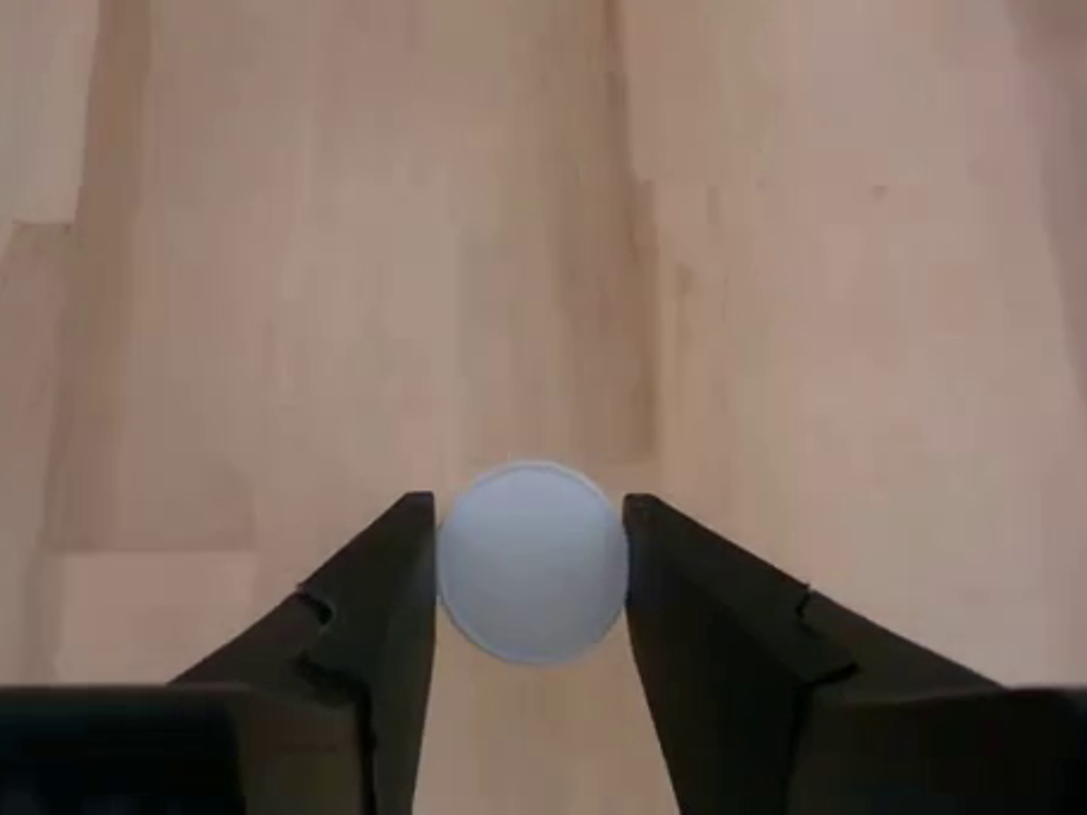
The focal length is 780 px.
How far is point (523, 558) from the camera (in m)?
0.098
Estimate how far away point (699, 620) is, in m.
0.078
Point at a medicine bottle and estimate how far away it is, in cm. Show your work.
Pixel: (532, 563)
Edges: (532, 463), (532, 663)
Span in the image = 663 − 463 = 200 px
Actual span ≈ 2.5 cm
Depth = focal length × actual span ÷ span in the image = 780 × 2.5 ÷ 200 = 9.8 cm
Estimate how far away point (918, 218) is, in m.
0.203
